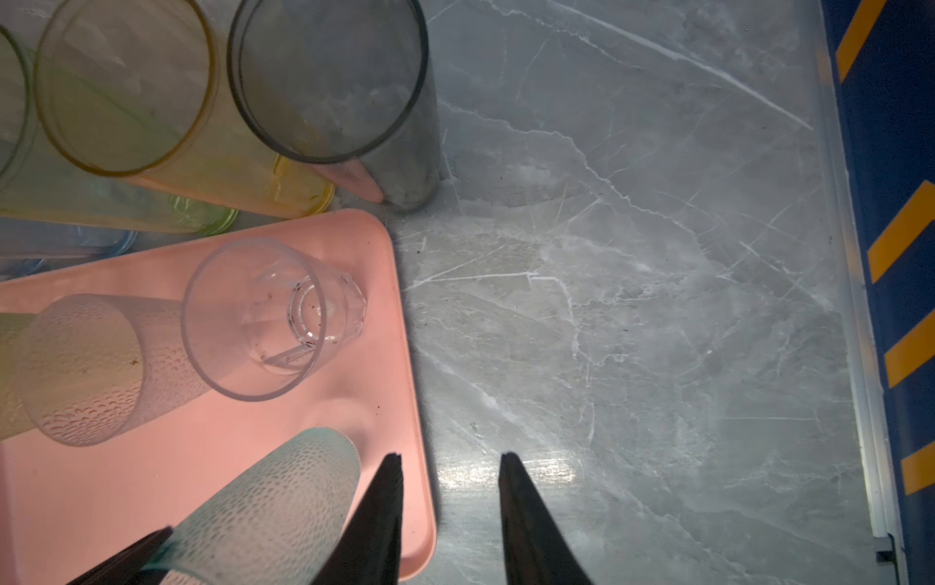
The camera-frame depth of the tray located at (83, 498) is 28.2 cm.
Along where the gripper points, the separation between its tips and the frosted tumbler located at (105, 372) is 7.5 cm.
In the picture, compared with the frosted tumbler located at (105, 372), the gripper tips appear lower.
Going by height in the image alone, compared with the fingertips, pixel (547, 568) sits lower.
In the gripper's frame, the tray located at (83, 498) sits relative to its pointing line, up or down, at 19.1 cm down.
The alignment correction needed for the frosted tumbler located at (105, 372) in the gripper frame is 19.3 cm left and 3.1 cm down.
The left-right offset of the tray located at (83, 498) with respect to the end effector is 32.4 cm left.
